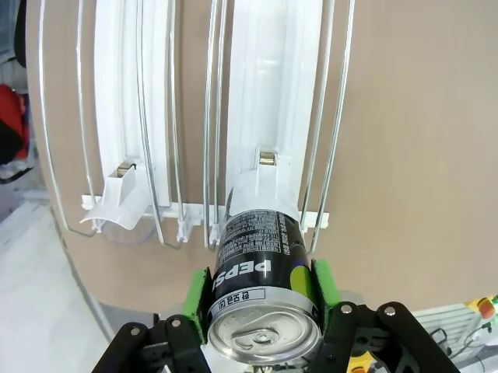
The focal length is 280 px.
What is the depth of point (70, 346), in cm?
136.7
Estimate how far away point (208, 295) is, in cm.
13.3
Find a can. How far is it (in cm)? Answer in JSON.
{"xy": [263, 311], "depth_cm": 11.3}
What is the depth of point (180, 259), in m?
0.29
